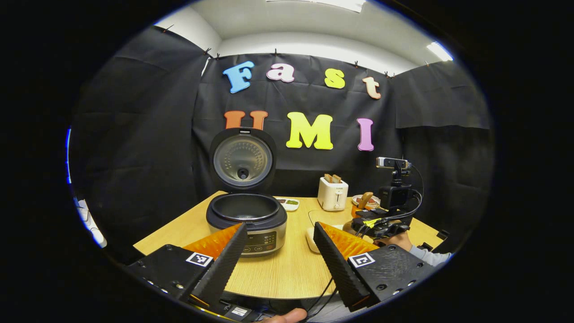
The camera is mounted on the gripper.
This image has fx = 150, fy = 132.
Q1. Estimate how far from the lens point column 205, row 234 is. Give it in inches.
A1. 15.5 inches from the camera.

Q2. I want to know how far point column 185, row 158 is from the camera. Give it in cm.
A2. Point column 185, row 158 sits about 84.4 centimetres away.

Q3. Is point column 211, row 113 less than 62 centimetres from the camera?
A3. Nope

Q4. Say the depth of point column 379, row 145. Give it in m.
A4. Its depth is about 1.033 metres.

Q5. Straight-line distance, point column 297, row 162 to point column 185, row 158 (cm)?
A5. Close to 82.3 centimetres.

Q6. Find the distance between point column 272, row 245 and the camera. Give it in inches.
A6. Point column 272, row 245 sits about 12.6 inches away.

